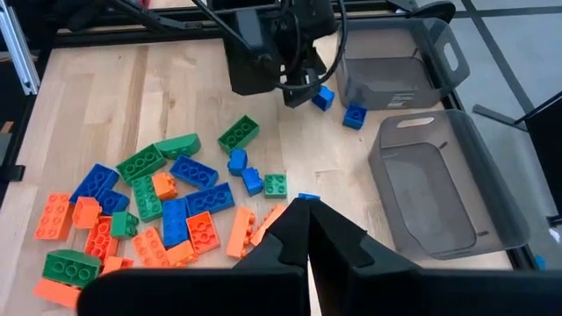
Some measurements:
1. Suppose the robot picks up the green block located at 73,267, then the blue brick located at 212,200. Which way does its hand move between the picks, left or right?
Right
2. If a sideways scanning beam hits the green block located at 73,267 after the blue brick located at 212,200, is it travelling toward the left or right?
Left
